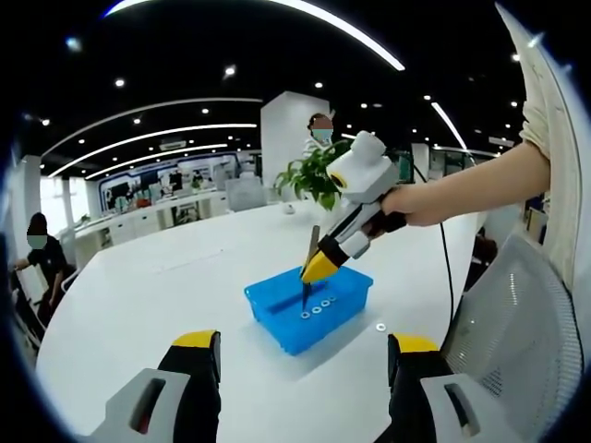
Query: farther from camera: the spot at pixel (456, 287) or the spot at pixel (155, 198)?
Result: I think the spot at pixel (155, 198).
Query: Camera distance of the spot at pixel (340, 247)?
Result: I'd estimate 22.5cm.
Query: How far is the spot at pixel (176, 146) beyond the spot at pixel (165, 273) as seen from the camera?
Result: 337.5cm farther.
